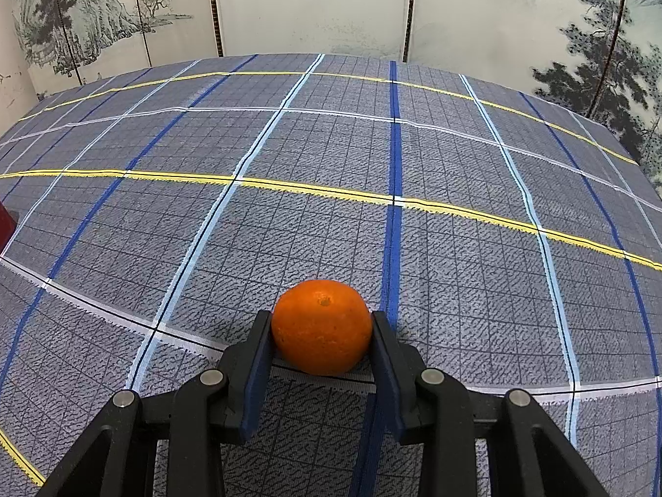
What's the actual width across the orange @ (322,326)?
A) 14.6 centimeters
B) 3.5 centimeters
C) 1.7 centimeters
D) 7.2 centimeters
B
